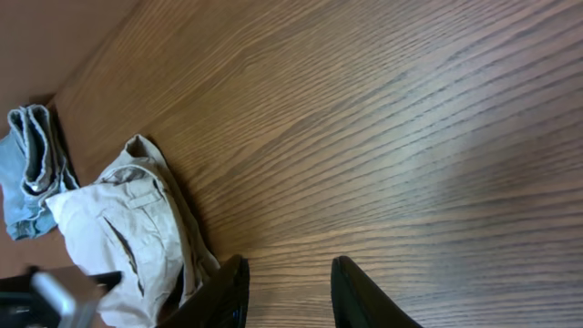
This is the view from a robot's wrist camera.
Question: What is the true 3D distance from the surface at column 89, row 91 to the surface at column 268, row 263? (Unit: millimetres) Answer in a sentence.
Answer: The estimated distance from the surface at column 268, row 263 to the surface at column 89, row 91 is 439 mm.

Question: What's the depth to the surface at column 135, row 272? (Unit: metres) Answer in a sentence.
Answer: The depth of the surface at column 135, row 272 is 0.428 m.

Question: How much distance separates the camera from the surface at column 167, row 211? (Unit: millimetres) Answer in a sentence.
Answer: From the lens, the surface at column 167, row 211 is about 392 mm away.

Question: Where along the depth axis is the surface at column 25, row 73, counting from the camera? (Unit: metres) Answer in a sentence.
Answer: The surface at column 25, row 73 has a depth from the camera of 0.482 m.

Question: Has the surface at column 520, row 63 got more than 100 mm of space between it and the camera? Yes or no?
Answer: yes

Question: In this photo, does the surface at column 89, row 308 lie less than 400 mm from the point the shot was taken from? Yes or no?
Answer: yes

